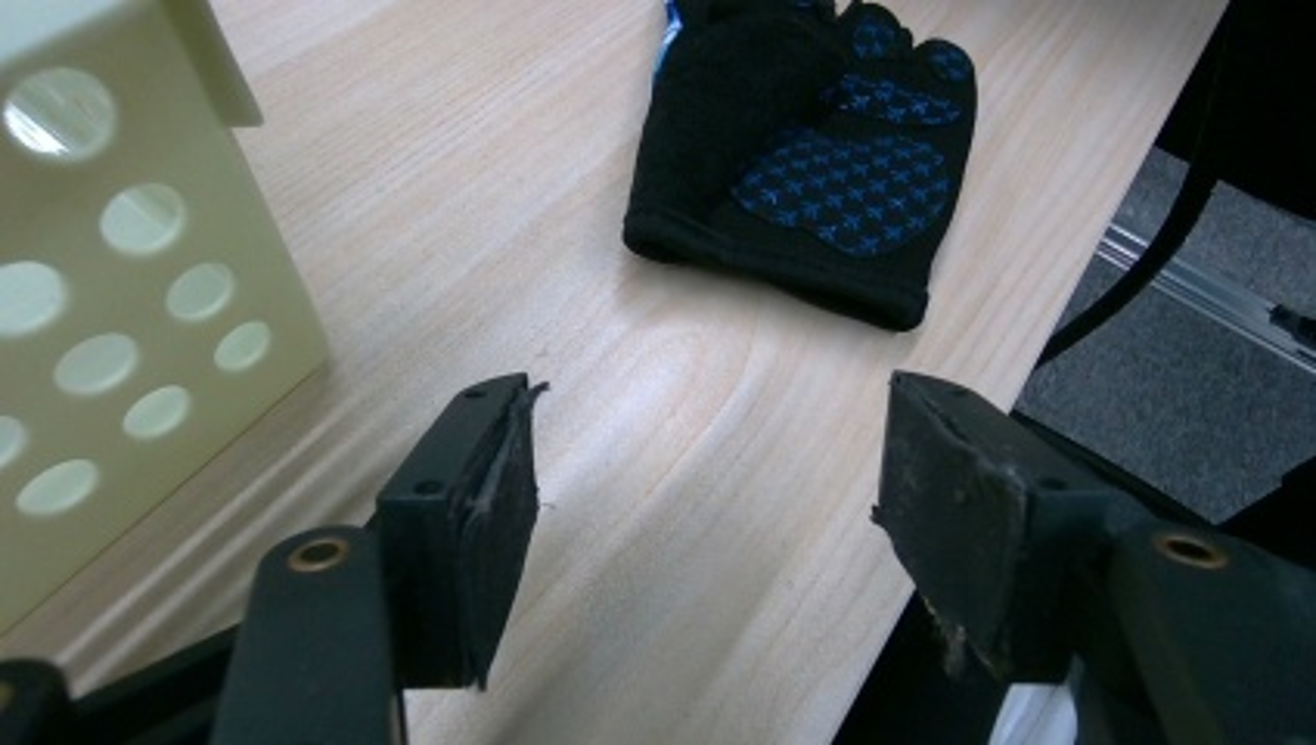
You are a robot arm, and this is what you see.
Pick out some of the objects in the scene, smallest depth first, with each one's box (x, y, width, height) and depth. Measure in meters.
beige plastic basket: [0, 0, 326, 630]; 0.087 m
black glove: [624, 0, 351, 329]; 0.163 m

